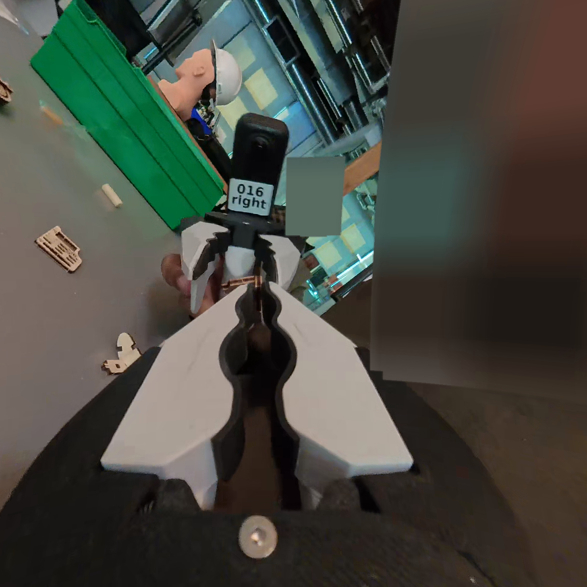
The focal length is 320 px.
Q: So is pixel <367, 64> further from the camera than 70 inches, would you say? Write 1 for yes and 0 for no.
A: 1
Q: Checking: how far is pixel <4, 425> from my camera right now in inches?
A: 4.4 inches
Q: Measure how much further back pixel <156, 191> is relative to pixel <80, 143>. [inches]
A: 3.8 inches
